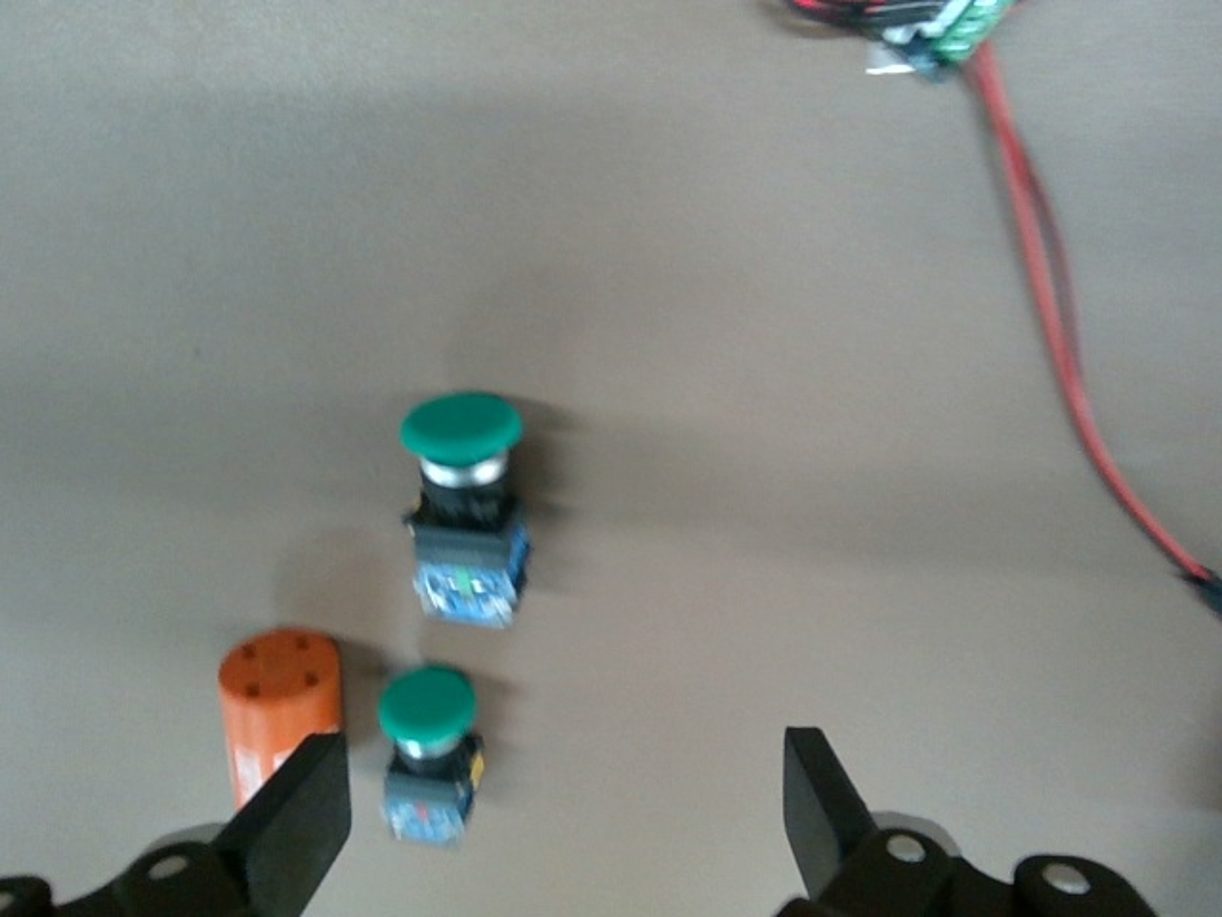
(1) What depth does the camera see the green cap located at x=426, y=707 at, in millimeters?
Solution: 300 mm
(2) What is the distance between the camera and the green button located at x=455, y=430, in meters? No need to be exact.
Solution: 0.24 m
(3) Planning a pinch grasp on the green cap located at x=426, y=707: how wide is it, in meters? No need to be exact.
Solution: 0.04 m
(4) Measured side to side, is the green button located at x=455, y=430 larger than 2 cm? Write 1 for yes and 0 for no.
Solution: 1
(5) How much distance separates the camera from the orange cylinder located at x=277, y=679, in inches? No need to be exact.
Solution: 12 in
